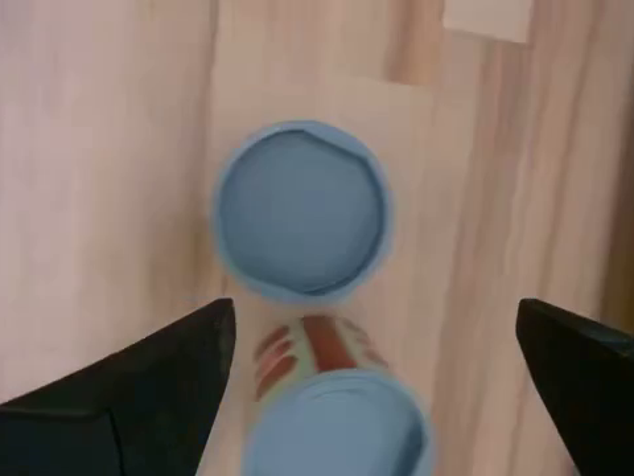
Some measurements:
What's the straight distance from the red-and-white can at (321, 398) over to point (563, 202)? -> Approx. 0.151 meters
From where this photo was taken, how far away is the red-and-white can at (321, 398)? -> Approx. 0.137 meters
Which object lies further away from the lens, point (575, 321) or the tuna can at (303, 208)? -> The tuna can at (303, 208)
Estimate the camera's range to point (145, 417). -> Approx. 0.067 meters
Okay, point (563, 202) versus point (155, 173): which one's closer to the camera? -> Point (155, 173)
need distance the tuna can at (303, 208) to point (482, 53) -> Approx. 0.109 meters
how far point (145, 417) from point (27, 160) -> Approx. 0.138 meters
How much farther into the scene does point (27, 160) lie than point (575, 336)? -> Approx. 0.083 meters
